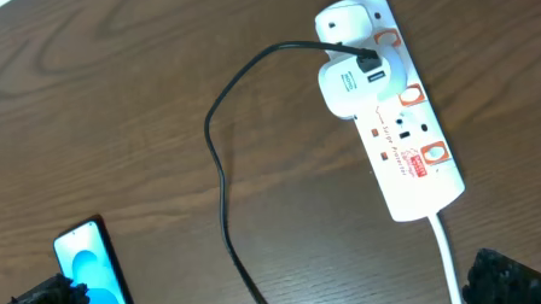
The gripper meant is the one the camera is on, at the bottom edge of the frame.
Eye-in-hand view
### Left or right of the gripper: the phone near (98, 291)? Answer in JSON.
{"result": "left"}

### what's the forward distance to the phone near (98, 291) from the fingertips along the approach axis
Give it in mm. A rough figure will do. Answer in JSON.
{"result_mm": 275}

### Check the distance from my fingertips to the socket near (400, 132). Give it in mm. A rough figure will do. Answer in JSON.
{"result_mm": 282}

